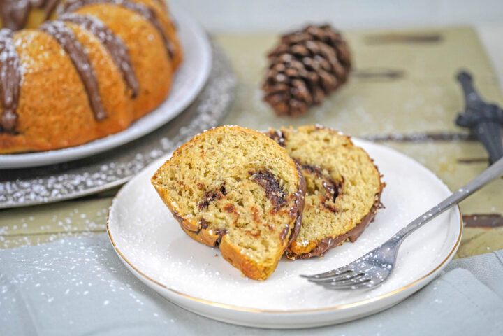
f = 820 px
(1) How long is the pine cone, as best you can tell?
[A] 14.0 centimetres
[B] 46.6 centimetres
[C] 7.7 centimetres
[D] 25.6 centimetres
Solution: [C]
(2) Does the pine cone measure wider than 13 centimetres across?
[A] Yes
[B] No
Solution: [B]
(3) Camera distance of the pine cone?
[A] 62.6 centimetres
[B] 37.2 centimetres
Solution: [A]
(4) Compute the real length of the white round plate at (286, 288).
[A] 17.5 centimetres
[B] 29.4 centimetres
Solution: [A]
